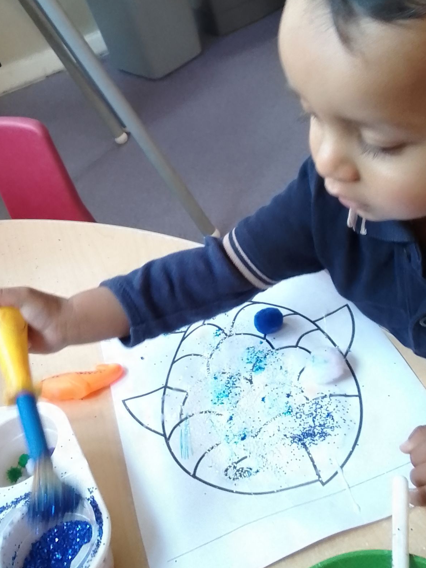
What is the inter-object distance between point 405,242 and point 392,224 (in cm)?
2

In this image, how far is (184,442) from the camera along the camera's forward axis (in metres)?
0.49

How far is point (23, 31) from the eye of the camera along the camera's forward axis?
2.05 meters

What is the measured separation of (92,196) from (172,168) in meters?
0.37

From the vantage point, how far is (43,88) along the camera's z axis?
82.0 inches

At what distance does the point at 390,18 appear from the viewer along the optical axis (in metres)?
0.34

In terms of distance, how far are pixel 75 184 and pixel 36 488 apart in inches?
52.3

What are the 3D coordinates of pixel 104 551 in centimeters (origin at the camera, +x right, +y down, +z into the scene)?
(-6, 15, 41)

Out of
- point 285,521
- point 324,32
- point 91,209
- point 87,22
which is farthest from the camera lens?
point 87,22

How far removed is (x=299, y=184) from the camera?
22.8 inches

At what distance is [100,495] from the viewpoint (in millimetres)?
435

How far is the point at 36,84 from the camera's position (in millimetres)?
2113

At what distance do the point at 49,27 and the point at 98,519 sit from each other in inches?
57.4

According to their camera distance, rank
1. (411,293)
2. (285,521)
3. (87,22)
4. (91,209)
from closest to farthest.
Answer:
(285,521)
(411,293)
(91,209)
(87,22)

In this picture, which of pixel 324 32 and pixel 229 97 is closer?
pixel 324 32

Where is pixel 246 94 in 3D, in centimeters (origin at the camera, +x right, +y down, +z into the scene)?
(9, -49, 181)

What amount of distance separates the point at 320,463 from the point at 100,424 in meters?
0.16

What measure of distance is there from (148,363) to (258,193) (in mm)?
1028

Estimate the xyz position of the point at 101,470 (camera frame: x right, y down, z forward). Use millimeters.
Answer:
(-77, 128, 491)

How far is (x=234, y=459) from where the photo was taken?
1.57 ft

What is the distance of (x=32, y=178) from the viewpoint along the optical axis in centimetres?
83

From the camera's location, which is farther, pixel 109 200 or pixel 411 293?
pixel 109 200

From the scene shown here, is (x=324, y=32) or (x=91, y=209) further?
(x=91, y=209)
